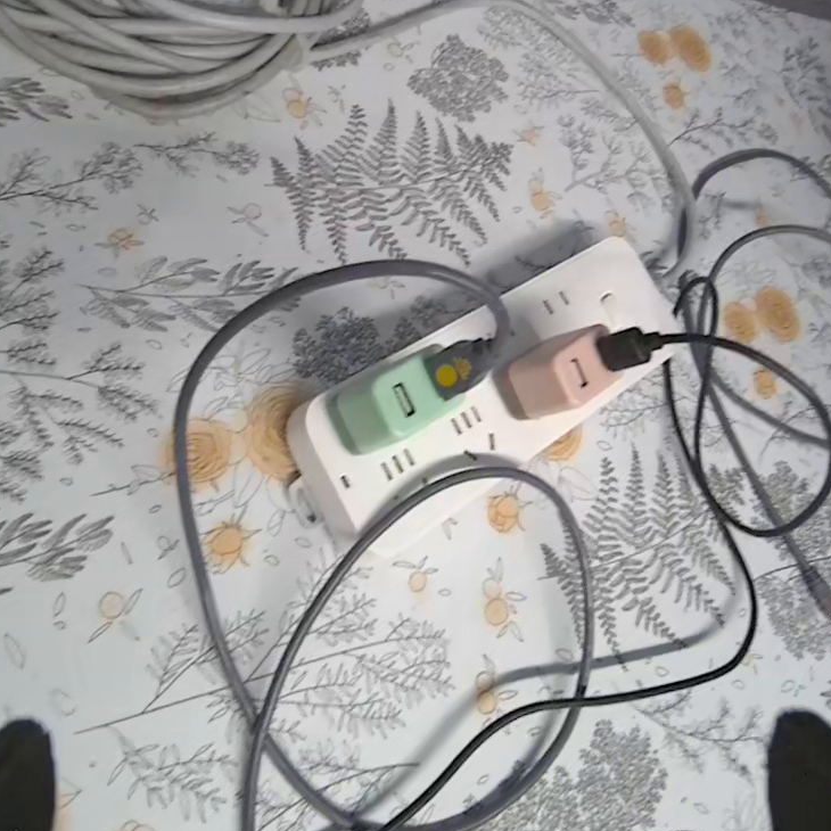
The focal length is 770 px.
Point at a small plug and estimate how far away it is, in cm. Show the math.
Pixel: (560, 377)
Endpoints: (505, 389), (603, 361)
Apparent span = sqrt((603 - 505)^2 + (389 - 361)^2) = 102 px
Physical span: about 4.6 cm
Distance from the camera = focal length * physical span / apparent span = 770 * 4.6 / 102 = 34.7 cm
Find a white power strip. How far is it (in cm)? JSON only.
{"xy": [598, 291], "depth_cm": 42.4}
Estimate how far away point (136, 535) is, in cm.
31.1
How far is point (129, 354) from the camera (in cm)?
33.4
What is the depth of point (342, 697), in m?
0.325
